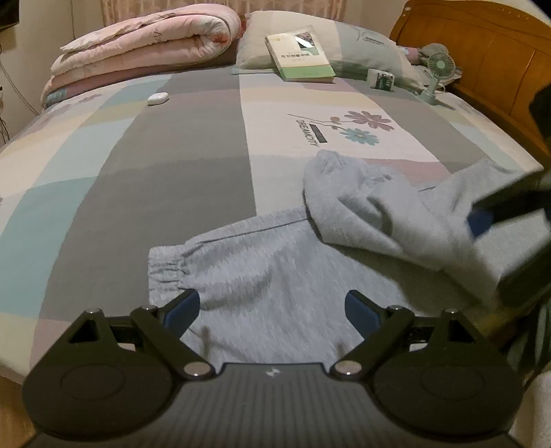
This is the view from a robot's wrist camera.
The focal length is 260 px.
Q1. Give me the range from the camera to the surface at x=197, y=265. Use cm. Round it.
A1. 22 centimeters from the camera.

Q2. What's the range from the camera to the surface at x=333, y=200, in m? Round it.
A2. That's 0.24 meters.

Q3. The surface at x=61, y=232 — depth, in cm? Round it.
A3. It's about 24 centimeters away.

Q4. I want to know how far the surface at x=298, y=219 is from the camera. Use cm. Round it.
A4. 26 centimeters from the camera.

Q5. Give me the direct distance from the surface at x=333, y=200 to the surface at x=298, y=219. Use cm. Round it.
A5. 4 centimeters

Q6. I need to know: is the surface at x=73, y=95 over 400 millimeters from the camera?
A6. yes

